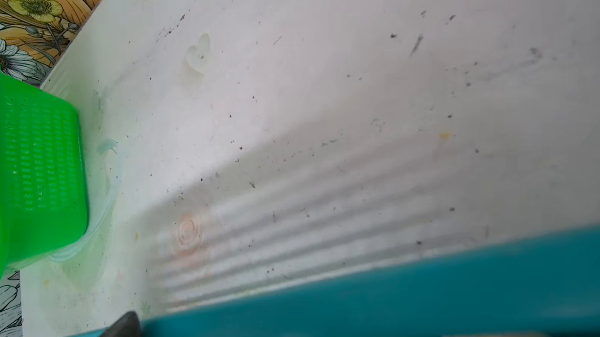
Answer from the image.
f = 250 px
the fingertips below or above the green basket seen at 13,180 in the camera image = below
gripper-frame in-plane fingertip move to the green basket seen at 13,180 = 27.4 centimetres left, then 3.7 centimetres down
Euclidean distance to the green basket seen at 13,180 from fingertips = 33.5 centimetres
